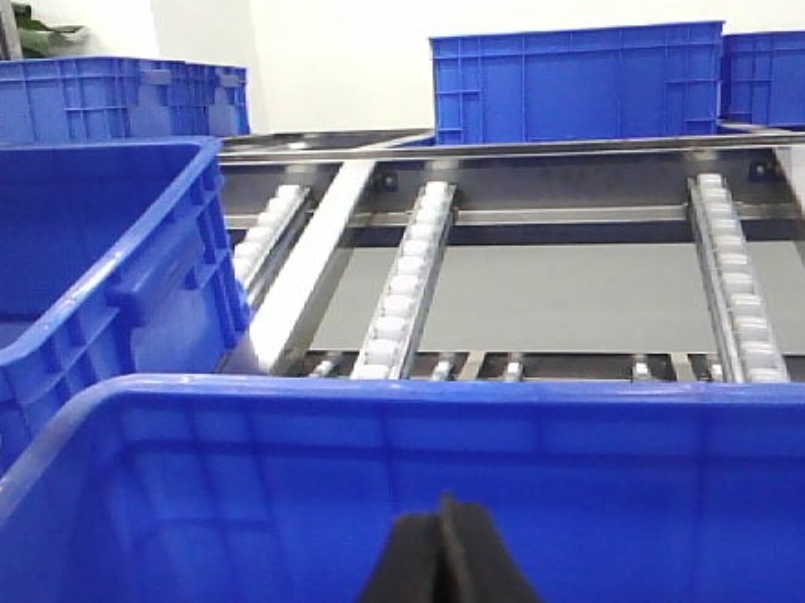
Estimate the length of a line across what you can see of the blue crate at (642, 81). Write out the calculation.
Actual size ≈ 42.4 cm
Edges: (438, 92), (718, 76)
Apparent size = √((718 − 438)² + (92 − 76)²) = 280 px
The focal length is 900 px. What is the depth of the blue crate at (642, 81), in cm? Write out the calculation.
Depth = focal length × actual size ÷ apparent size = 900 × 42.4 ÷ 280 = 136.3 cm
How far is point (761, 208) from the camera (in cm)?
100.4
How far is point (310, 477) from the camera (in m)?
0.43
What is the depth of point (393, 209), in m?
1.09
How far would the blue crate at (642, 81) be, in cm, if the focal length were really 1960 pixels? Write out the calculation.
Depth = focal length × actual size ÷ apparent size = 1960 × 42.4 ÷ 280 = 296.8 cm
